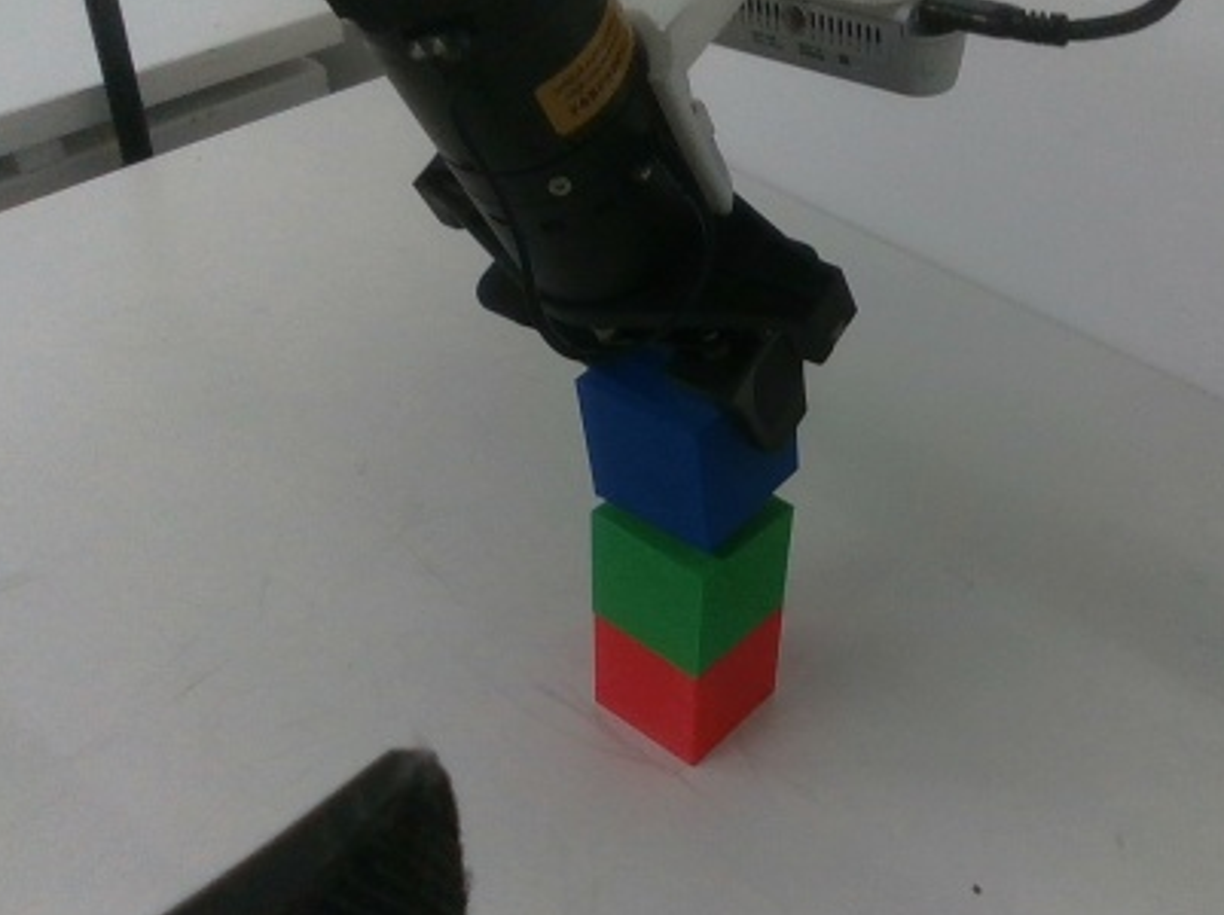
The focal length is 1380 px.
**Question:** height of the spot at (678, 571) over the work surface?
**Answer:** It's 9.5 centimetres up.

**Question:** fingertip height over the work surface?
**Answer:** I'd estimate 31.7 centimetres.

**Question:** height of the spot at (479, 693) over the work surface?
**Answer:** Its height is 0.0 centimetres.

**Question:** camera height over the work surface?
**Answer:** The camera is at 41.7 centimetres.

